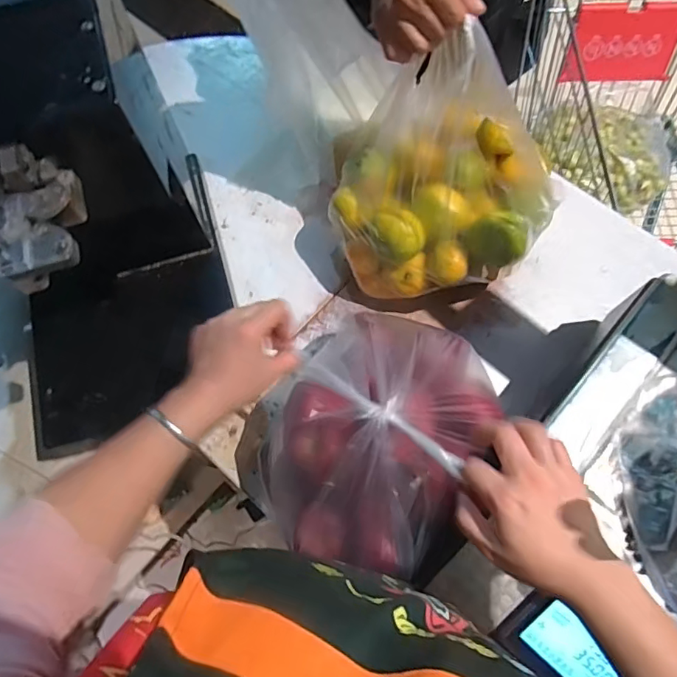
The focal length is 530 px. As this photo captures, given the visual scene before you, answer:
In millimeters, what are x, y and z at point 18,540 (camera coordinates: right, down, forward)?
(-211, 134, 349)

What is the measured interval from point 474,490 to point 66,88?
42.2 cm

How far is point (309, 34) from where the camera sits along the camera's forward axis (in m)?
0.560

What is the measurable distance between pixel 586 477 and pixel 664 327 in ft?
0.558

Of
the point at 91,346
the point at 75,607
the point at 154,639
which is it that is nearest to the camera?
the point at 154,639

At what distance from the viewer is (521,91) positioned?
1143 millimetres

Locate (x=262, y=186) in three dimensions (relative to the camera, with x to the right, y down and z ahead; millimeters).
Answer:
(-112, -227, 782)

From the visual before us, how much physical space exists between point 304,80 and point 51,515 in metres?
0.513

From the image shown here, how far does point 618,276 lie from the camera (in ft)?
2.327

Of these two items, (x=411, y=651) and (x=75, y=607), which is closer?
(x=411, y=651)

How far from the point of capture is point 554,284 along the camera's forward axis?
0.710 meters

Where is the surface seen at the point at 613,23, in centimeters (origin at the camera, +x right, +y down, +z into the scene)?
(54.9, -62.9, 105.1)

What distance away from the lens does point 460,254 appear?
0.605m

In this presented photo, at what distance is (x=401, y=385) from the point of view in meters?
0.506

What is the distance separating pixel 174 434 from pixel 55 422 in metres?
0.251

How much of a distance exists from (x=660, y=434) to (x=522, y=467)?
0.523 ft

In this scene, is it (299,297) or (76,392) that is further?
(299,297)

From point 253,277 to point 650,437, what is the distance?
0.500 metres

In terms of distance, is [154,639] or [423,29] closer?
[154,639]

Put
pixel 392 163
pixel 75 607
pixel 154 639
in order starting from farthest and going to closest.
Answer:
pixel 392 163
pixel 75 607
pixel 154 639

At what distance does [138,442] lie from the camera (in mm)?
436

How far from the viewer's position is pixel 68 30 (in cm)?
38.2

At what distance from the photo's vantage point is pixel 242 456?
0.652 meters
